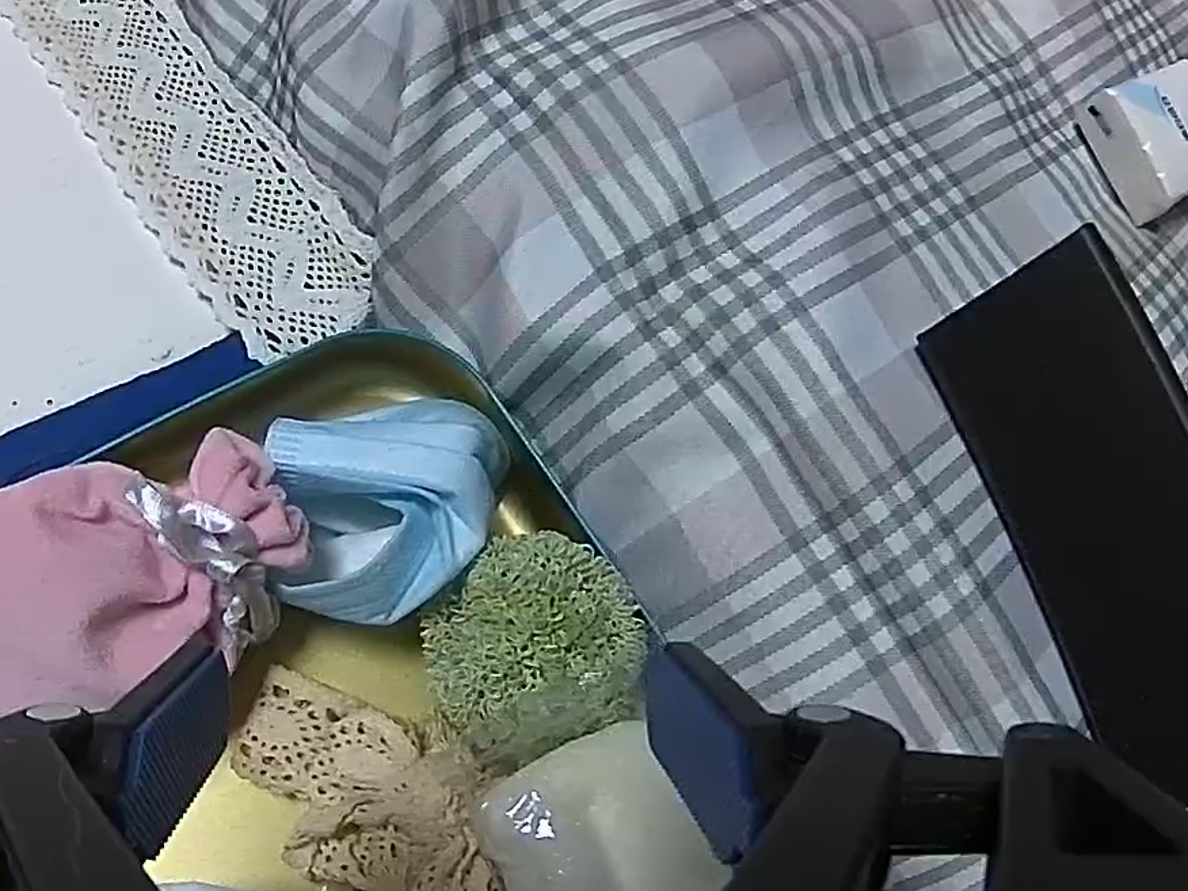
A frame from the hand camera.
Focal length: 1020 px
- I'd like to know the width of the green scrubber ball. [mm] Just the number.
= 58
- What's the distance to the green scrubber ball from the camera position? [mm] Just the number.
= 251
- What is the distance between the blue face mask seen at (x=395, y=490) and the green scrubber ball seen at (x=539, y=648), measured point to point? [mm] Just the number.
= 54
- Work out how far the gold tin tray seen at (x=229, y=838) is from the pink cloth seen at (x=41, y=587). [mm] Just the number.
= 92
